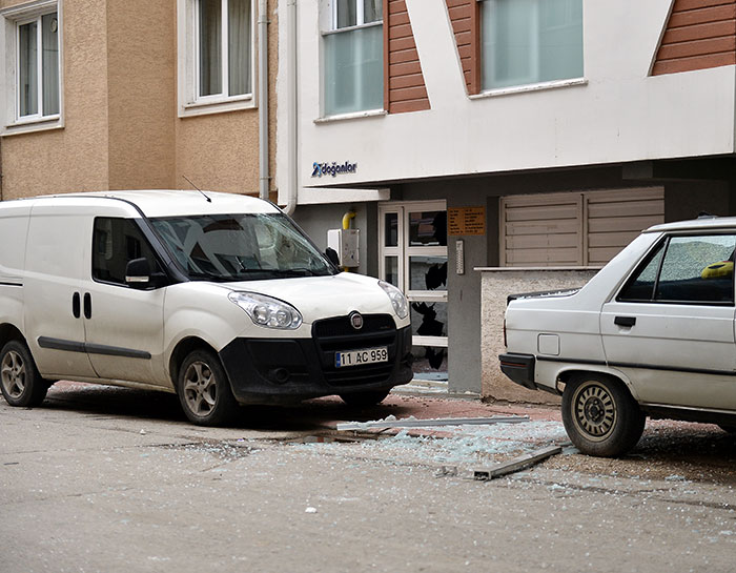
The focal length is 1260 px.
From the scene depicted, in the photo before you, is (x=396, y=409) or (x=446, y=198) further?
(x=446, y=198)

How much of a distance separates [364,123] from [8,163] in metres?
8.36

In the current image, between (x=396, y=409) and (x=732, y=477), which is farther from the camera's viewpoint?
(x=396, y=409)

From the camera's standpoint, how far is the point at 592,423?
8883 mm

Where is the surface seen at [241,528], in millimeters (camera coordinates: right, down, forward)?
(-664, 1267, 6613)

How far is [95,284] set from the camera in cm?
1184

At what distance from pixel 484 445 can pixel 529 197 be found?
648 centimetres

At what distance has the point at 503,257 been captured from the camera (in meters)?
15.8

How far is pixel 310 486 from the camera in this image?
25.7 ft

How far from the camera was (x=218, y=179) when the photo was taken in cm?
1925

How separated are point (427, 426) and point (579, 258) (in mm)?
5147

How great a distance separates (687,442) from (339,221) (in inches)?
345

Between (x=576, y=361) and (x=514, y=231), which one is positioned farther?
(x=514, y=231)

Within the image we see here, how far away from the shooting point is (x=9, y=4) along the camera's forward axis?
836 inches

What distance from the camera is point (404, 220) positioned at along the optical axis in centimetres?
1708

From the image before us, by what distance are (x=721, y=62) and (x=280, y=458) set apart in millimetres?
6080

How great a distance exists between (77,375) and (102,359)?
582mm

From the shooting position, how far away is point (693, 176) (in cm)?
1322

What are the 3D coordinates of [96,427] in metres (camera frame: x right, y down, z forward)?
(-2.35, 1.22, 10.91)

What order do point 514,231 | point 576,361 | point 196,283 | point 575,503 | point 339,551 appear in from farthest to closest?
point 514,231
point 196,283
point 576,361
point 575,503
point 339,551

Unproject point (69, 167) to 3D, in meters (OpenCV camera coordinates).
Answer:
(-4.75, -1.89, 20.11)

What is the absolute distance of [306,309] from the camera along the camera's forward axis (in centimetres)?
1053

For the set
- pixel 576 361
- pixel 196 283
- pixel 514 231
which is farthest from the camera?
pixel 514 231
